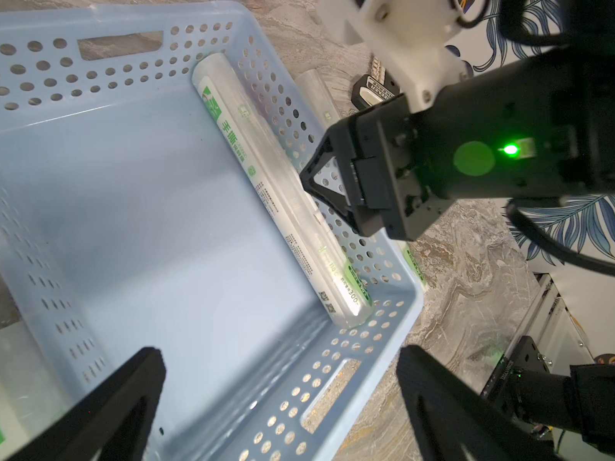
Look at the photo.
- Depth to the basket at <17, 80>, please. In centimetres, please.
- around 16.4 centimetres
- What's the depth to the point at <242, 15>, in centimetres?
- around 24.6 centimetres
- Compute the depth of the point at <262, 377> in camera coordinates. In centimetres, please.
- around 24.8 centimetres
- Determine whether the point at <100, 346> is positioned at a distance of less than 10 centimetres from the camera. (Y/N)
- N
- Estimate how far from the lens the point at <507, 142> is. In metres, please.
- around 0.116 metres
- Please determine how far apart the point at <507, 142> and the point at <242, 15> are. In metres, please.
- around 0.259 metres
